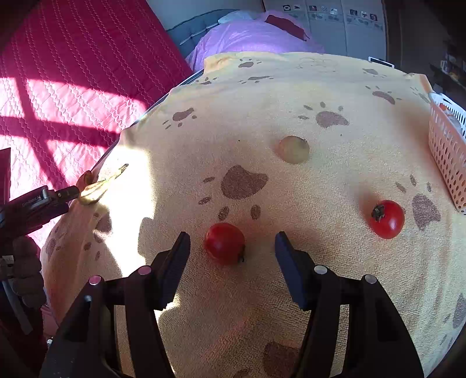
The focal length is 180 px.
Is the tomato @ 224,243 narrow enough for gripper fingers that max out at 2.3 inches? True or false?
Answer: True.
Does the yellow towel @ 262,281 need to move down or up in the image so that it reaches the pale round fruit @ 293,149?
Answer: Up.
To get to the tomato @ 224,243, does the pale round fruit @ 293,149 need to travel up or down in the frame?
Answer: Down.
